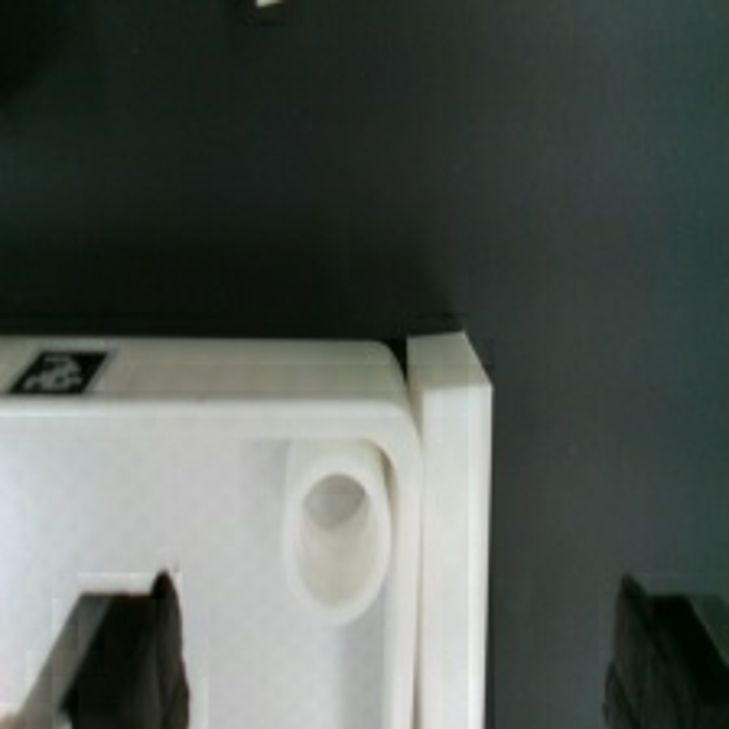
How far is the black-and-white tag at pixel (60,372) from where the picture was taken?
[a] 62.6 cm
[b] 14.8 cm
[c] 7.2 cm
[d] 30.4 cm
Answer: b
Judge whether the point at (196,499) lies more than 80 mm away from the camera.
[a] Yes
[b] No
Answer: a
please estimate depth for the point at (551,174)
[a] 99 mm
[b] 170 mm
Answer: b
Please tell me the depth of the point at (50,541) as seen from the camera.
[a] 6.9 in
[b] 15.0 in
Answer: a
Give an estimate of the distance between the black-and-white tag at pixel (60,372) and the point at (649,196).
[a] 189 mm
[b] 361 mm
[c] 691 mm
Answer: a
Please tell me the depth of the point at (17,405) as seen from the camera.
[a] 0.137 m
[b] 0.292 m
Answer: a
